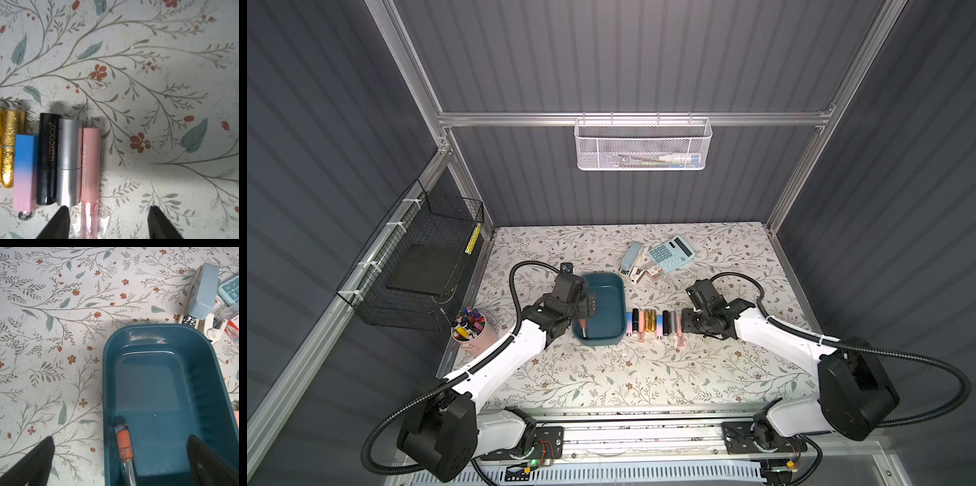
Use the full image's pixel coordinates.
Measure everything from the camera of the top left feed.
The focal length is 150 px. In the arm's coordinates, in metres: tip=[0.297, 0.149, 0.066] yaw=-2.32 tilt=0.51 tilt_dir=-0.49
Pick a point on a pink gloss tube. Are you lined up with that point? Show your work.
Pink gloss tube: at (91, 174)
Spot straight below the gripper: (119, 185)
Error right in the image ~ -0.026 m
Error up in the image ~ 0.013 m
Image right, in the arm's axes = (cos(yaw), sin(yaw)) = (cos(-2.32), sin(-2.32)) = (-0.681, -0.732)
Image up, in the arm's axes = (-sin(yaw), cos(yaw)) = (0.732, -0.681)
Move = error right * image right + error up * image up = -0.026 * (-0.681, -0.732) + 0.013 * (0.732, -0.681) = (0.027, 0.010) m
Target = tip + move = (0.297, 0.149) + (0.027, 0.010) = (0.324, 0.159) m
Length of the move = sqrt(0.027**2 + 0.010**2) = 0.029 m
Lined up (within 0.02 m)? 0.029 >= 0.02, so no
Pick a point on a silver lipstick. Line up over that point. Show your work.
Silver lipstick: at (69, 161)
Spot straight below the gripper: (119, 185)
Error right in the image ~ -0.044 m
Error up in the image ~ 0.025 m
Image right, in the arm's axes = (cos(yaw), sin(yaw)) = (cos(-2.32), sin(-2.32)) = (-0.681, -0.732)
Image up, in the arm's axes = (-sin(yaw), cos(yaw)) = (0.732, -0.681)
Move = error right * image right + error up * image up = -0.044 * (-0.681, -0.732) + 0.025 * (0.732, -0.681) = (0.048, 0.015) m
Target = tip + move = (0.297, 0.149) + (0.048, 0.015) = (0.345, 0.164) m
Length of the move = sqrt(0.048**2 + 0.015**2) = 0.050 m
Already lined up (within 0.02 m)? 0.050 >= 0.02, so no
